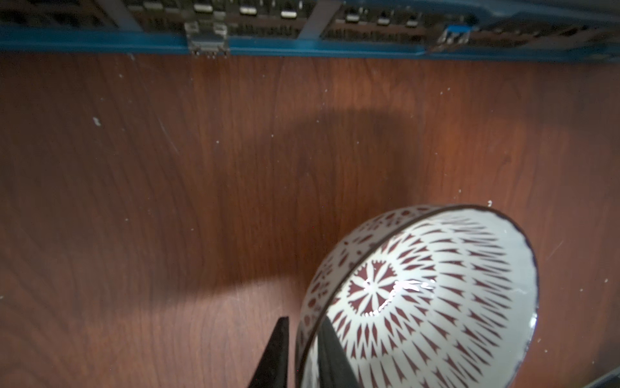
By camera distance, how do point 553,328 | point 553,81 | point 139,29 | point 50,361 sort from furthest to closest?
point 553,328
point 553,81
point 50,361
point 139,29

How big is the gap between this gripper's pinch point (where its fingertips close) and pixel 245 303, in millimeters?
43

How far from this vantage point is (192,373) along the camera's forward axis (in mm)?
121

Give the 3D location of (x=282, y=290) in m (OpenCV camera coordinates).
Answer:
(-0.014, 0.050, 0.128)

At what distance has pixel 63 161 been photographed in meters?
0.087

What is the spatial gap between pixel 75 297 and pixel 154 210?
5.0 cm

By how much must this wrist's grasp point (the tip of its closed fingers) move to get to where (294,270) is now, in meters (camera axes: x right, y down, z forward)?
(-0.006, -0.012, 0.032)

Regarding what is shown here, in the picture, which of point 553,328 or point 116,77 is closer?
point 116,77

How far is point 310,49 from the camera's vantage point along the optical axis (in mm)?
100

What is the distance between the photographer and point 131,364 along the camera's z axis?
110mm

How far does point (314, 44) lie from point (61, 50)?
9.5 centimetres

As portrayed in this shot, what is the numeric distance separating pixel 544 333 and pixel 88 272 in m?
0.386

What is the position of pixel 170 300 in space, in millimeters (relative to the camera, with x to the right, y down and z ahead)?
(-68, 48, 110)

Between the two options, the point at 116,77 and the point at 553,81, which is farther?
the point at 553,81

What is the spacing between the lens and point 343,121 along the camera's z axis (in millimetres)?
120

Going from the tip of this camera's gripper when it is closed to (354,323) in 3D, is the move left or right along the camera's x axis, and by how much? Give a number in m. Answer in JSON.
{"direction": "right", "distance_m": 0.029}

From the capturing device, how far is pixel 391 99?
126mm

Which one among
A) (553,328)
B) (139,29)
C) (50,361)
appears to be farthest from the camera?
(553,328)

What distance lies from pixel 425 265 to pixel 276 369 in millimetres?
102

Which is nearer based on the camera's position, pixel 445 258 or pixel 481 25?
pixel 481 25

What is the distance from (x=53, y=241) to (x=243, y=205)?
7.8 centimetres

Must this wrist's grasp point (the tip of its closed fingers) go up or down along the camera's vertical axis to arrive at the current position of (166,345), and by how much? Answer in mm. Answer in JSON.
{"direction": "down", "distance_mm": 21}

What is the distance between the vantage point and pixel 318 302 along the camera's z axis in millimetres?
72

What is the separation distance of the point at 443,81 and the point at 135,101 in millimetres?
165

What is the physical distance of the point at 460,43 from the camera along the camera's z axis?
101 millimetres

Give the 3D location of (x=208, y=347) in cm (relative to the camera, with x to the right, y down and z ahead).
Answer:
(-5.4, 7.7, 12.1)

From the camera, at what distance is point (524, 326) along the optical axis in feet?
0.354
